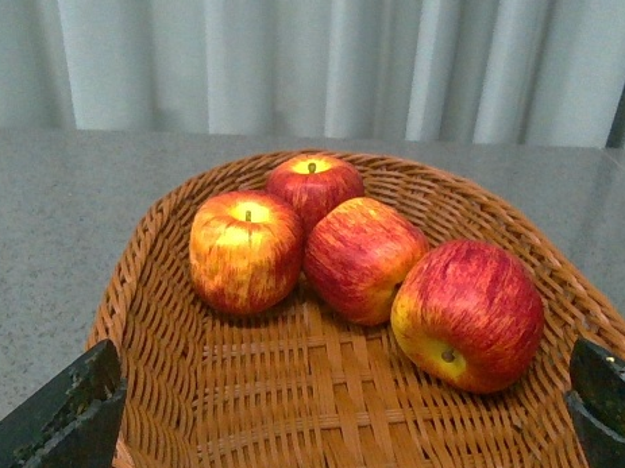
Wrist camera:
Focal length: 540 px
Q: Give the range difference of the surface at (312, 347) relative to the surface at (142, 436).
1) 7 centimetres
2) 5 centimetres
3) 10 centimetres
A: 3
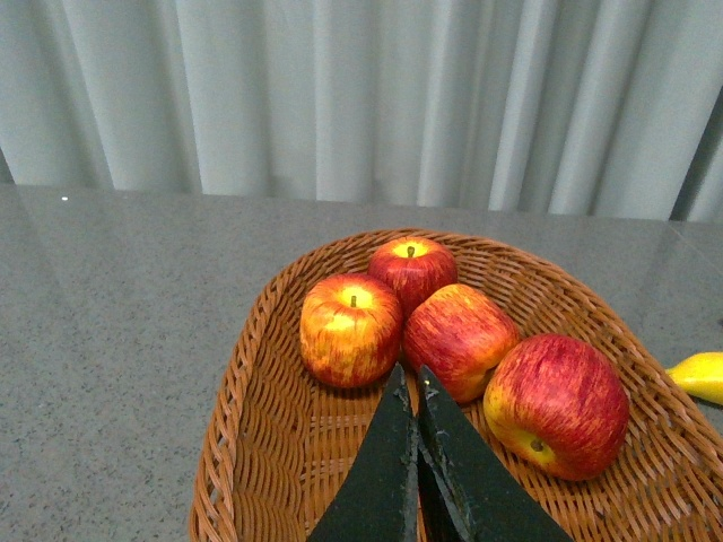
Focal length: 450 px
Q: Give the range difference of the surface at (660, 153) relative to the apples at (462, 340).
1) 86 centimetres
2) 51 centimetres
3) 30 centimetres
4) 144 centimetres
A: 3
